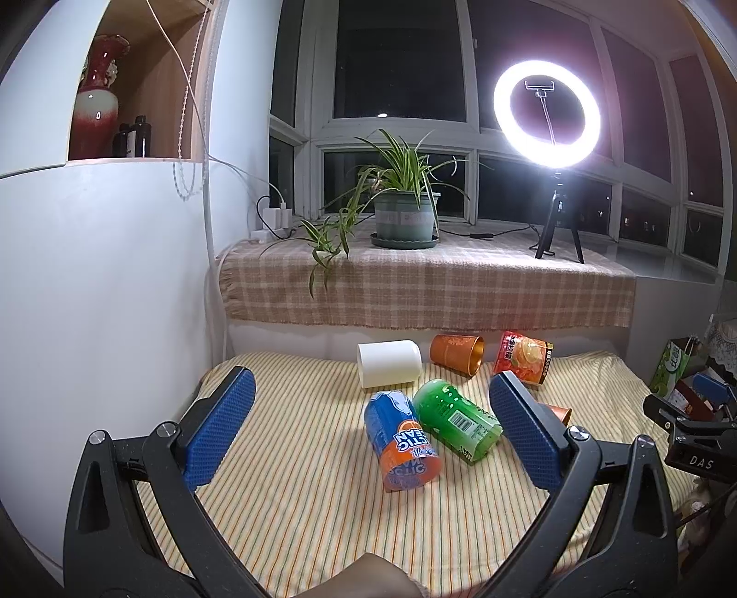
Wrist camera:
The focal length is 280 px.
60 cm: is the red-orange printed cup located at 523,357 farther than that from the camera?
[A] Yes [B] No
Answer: [B] No
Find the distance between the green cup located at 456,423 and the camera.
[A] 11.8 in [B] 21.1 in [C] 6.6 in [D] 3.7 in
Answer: [A] 11.8 in
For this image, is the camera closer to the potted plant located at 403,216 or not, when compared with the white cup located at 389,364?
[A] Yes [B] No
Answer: [B] No
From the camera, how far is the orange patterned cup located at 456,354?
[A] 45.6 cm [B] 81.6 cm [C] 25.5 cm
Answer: [A] 45.6 cm
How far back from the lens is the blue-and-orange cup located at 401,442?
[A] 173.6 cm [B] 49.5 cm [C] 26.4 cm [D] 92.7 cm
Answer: [C] 26.4 cm
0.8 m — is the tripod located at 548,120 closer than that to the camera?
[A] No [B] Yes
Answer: [B] Yes
